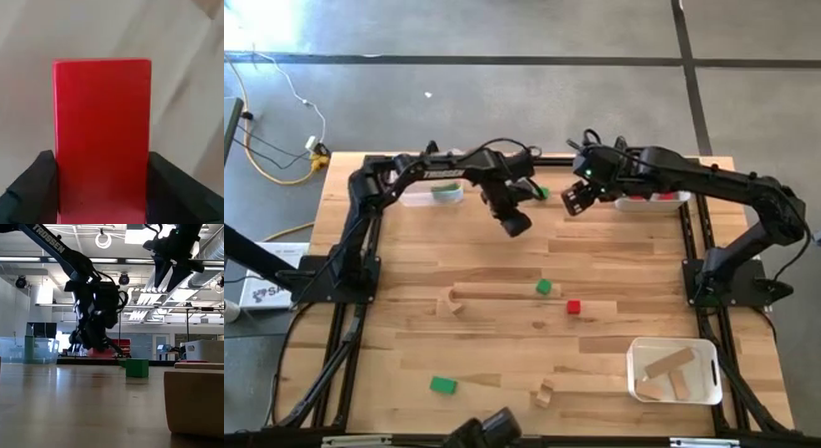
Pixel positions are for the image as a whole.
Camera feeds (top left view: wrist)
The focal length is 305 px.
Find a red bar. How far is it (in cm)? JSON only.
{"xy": [100, 147], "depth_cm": 9.4}
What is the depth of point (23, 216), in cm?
6.3
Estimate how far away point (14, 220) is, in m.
0.061
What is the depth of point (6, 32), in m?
0.122
